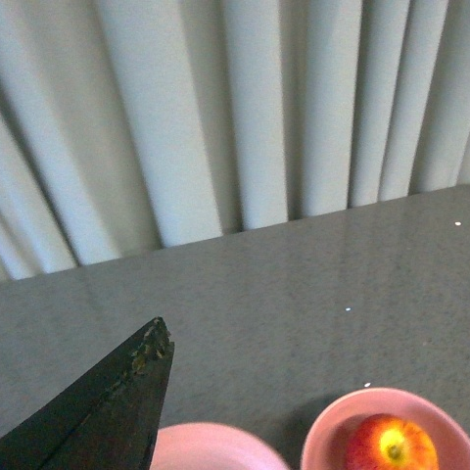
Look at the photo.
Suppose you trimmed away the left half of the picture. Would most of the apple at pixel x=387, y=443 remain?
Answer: Yes.
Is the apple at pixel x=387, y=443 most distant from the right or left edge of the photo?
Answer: Left.
